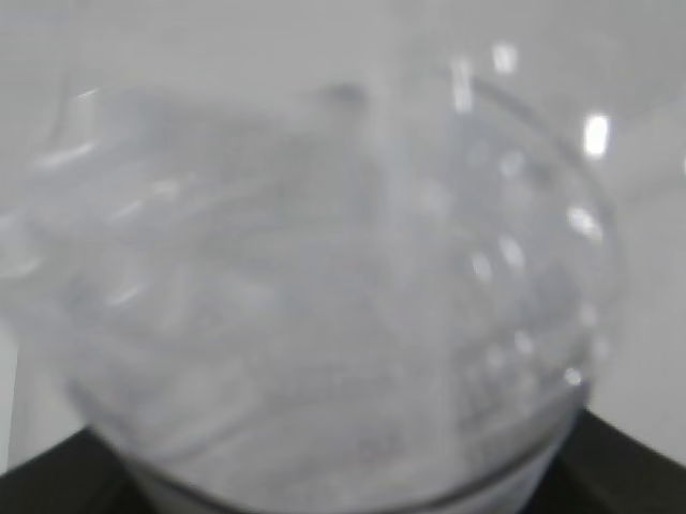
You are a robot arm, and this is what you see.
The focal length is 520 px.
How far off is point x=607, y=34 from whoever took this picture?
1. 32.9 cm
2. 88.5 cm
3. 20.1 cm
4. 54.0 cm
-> 1.
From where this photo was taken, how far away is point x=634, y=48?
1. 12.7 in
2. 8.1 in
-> 1.
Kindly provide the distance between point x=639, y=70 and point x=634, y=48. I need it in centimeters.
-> 1.4 cm.
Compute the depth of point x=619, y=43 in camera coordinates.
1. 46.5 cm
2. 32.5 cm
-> 2.
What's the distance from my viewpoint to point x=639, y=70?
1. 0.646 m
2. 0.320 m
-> 2.
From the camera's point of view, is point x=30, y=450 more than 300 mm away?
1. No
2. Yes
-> 2.
